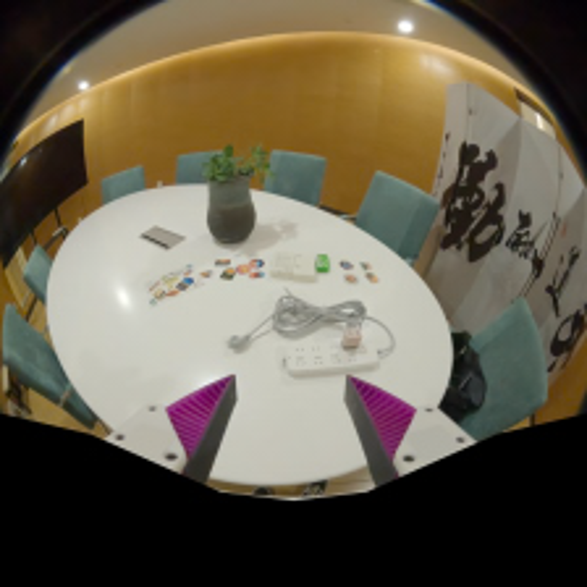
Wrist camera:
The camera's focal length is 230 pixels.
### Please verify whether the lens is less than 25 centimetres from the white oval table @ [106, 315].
No.

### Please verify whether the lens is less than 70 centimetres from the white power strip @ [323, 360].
Yes.

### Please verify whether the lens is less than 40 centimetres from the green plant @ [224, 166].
No.

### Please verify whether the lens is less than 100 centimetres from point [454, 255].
No.

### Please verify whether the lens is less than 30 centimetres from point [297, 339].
No.

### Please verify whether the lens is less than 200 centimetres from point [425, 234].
Yes.

